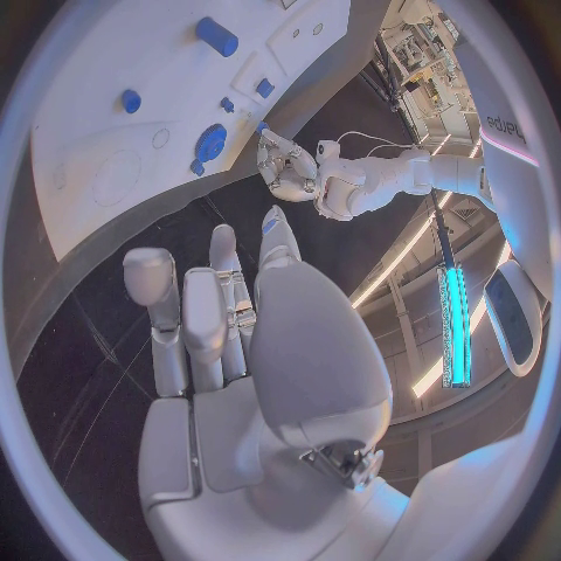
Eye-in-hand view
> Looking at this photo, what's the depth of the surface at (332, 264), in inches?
49.4 in
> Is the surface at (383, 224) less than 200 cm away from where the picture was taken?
yes
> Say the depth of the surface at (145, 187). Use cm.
16.2 cm
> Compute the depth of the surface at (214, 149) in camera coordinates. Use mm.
215 mm
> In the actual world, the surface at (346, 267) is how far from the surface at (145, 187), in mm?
1357 mm
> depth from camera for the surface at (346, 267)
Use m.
1.265 m
